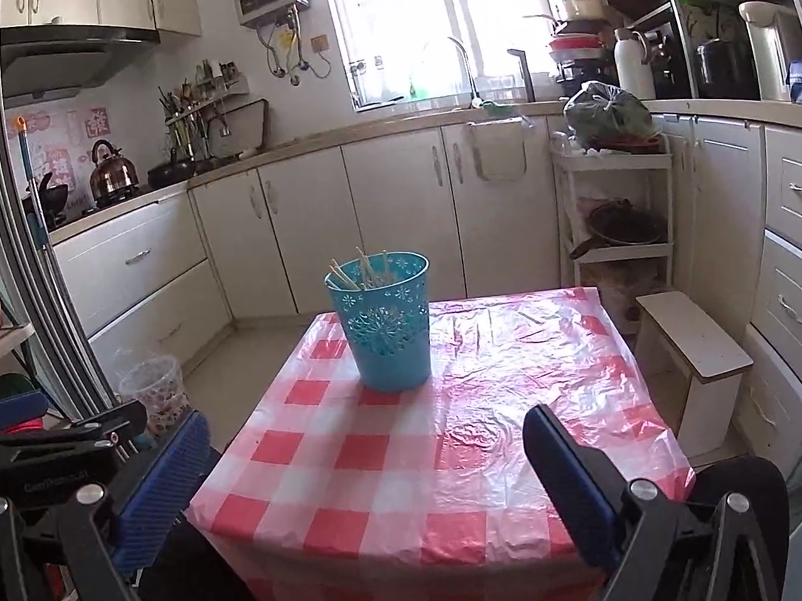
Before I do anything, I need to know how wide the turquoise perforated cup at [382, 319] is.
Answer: The physical width of the turquoise perforated cup at [382, 319] comes out to 0.112 m.
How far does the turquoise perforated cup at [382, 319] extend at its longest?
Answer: In the real world, the longest dimension of the turquoise perforated cup at [382, 319] is about 0.192 m.
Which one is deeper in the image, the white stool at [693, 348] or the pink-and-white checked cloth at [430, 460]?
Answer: When the pink-and-white checked cloth at [430, 460] and the white stool at [693, 348] are compared by camera distance, the farther is the white stool.
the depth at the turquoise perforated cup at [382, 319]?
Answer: The depth at the turquoise perforated cup at [382, 319] is 0.457 m.
